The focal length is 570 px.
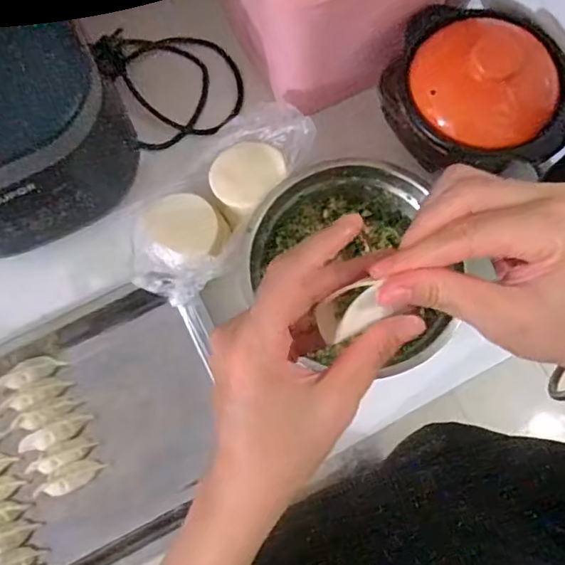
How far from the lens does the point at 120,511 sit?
60.2 cm

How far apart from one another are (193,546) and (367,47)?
20.34 inches

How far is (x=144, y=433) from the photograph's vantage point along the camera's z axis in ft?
2.054

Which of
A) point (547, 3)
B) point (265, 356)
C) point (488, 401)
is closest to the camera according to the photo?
point (265, 356)

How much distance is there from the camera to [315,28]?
585 mm

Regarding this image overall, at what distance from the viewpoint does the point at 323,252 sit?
26.2 centimetres

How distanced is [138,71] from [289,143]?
22.5 centimetres

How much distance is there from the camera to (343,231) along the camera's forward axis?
26.7 centimetres

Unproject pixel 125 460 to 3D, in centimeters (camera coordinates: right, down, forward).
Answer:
(-17.0, 19.3, 61.4)

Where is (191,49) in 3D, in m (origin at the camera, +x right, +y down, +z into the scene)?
(-0.113, -0.290, 0.707)

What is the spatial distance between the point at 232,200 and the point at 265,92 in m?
0.168

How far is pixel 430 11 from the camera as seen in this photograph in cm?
58.4

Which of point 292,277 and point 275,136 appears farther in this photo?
point 275,136

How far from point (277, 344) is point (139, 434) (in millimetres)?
423

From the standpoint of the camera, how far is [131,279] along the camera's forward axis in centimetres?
58.2

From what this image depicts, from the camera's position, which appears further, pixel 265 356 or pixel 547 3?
pixel 547 3

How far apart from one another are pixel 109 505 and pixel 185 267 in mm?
264

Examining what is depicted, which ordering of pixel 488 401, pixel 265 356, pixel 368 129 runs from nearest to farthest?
pixel 265 356 < pixel 488 401 < pixel 368 129

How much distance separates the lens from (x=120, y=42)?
67.5cm

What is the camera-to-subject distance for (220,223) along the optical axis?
2.057 ft

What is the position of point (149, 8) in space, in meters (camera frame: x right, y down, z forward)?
(-0.160, -0.329, 0.680)

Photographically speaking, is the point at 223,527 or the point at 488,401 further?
the point at 488,401

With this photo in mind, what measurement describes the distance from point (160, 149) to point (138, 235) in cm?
11.6
